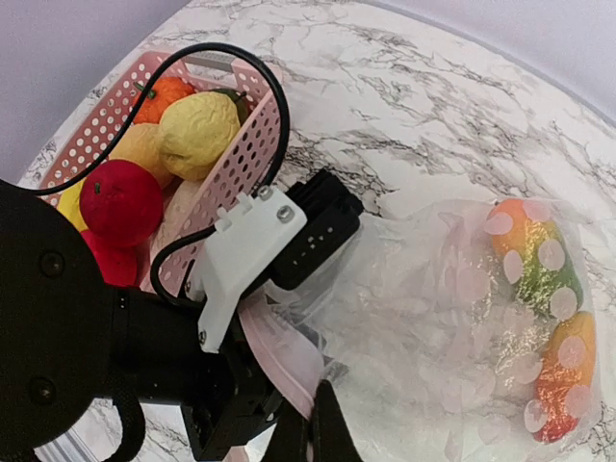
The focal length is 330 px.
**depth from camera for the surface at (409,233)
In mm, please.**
approximately 298 millimeters

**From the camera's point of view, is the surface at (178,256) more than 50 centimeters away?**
no

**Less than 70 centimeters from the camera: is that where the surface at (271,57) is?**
yes

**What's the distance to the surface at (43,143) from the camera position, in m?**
approximately 0.457 meters

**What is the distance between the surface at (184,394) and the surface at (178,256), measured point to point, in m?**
approximately 0.148 meters

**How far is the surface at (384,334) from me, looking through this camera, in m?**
approximately 0.270 meters

